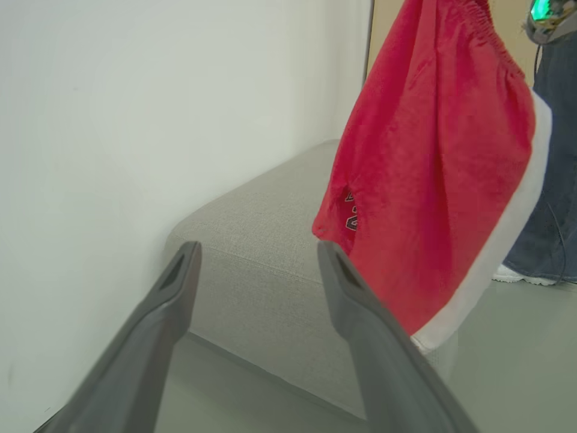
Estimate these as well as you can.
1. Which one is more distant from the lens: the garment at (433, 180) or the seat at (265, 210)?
The seat
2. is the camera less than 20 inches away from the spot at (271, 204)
No
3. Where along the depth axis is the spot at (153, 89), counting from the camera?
515 millimetres
